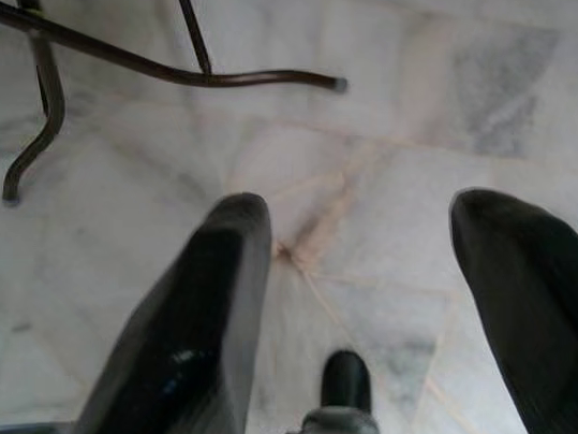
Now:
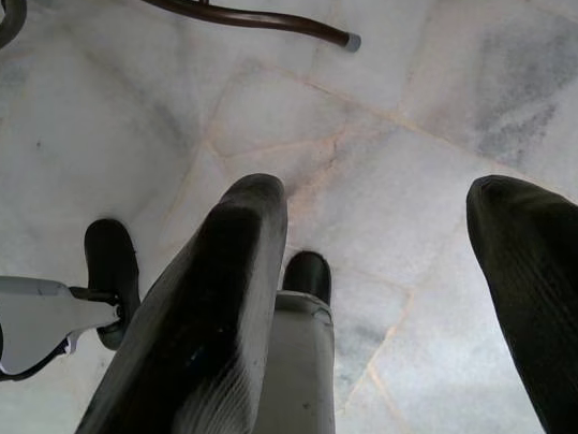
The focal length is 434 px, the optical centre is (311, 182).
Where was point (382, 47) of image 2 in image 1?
[367, 84]
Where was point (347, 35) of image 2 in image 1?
[334, 79]
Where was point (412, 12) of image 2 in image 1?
[386, 50]
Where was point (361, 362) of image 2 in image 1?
[419, 377]
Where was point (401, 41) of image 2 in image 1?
[383, 75]
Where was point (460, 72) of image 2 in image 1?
[441, 88]
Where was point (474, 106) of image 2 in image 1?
[462, 114]
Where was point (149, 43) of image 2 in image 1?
[166, 125]
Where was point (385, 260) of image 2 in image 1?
[416, 269]
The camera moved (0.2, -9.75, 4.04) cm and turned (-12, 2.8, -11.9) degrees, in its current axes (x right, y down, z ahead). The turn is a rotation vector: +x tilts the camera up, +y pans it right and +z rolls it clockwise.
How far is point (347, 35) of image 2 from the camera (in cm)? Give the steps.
Match in image 1: (334, 79)
Lens distortion: small
With the camera's turn undone = (334, 79) rotated by (12, -2.8, 11.9) degrees = (346, -17)
Shift in y = -17 - 35 = -52 px
Pixels from centre = -17 - 182 = -199 px
Depth = (focal length * move down - pixels from centre * move ahead) / shift = (434 * (-9.75) - (-199) * 4.04) / (-52) = (-4231.5 - (-803.96)) / (-52) = -3427.54 / (-52) = 65.9 cm
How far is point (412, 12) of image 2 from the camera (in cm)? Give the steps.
Match in image 1: (386, 50)
Lens distortion: small
With the camera's turn undone = (386, 50) rotated by (12, -2.8, 11.9) degrees = (407, -37)
Shift in y = -37 - 12 = -49 px
Pixels from centre = -37 - 182 = -219 px
Depth = (focal length * move down - pixels from centre * move ahead) / shift = (434 * (-9.75) - (-219) * 4.04) / (-49) = (-4231.5 - (-884.76)) / (-49) = -3346.74 / (-49) = 68.3 cm
